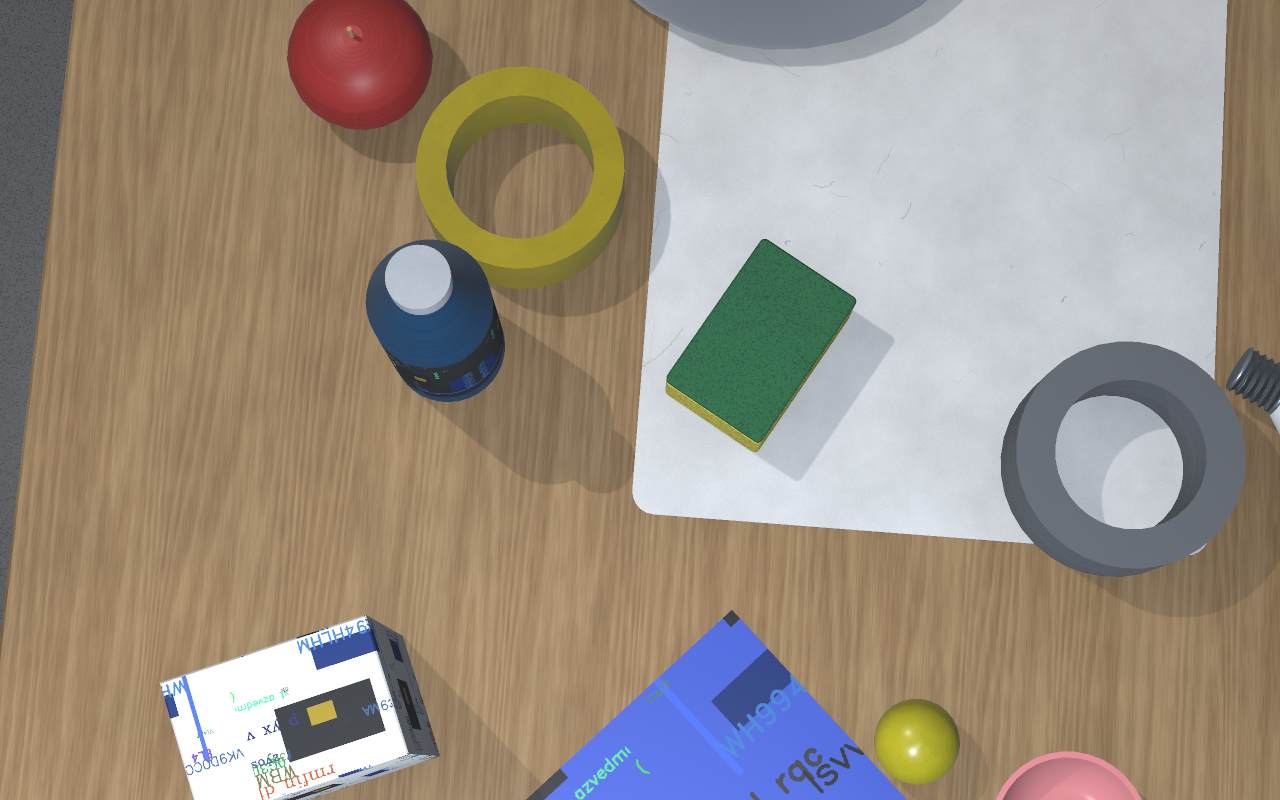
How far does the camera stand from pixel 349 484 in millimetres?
1144

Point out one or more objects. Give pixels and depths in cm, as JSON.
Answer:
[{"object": "box", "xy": [301, 716], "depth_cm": 96.7}, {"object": "ball", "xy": [916, 741], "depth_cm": 108.0}]

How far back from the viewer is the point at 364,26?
1.113 m

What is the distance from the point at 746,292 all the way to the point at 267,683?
0.321m

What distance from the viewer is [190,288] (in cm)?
116.1

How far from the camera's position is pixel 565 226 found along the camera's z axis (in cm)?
111.8

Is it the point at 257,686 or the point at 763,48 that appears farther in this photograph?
the point at 763,48

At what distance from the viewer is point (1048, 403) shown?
43.39 inches

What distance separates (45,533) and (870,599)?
43.0 centimetres

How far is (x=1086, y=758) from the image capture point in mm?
1095

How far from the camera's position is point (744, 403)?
3.641 feet

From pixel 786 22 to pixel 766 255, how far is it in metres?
0.137

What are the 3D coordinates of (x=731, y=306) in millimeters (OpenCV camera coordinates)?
(47, -48, 1118)

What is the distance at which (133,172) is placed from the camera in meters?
1.172

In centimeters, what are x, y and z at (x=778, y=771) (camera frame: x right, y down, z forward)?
(7.0, 18.8, 111.0)

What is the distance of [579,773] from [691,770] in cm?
5.7

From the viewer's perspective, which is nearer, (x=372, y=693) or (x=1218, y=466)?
(x=372, y=693)
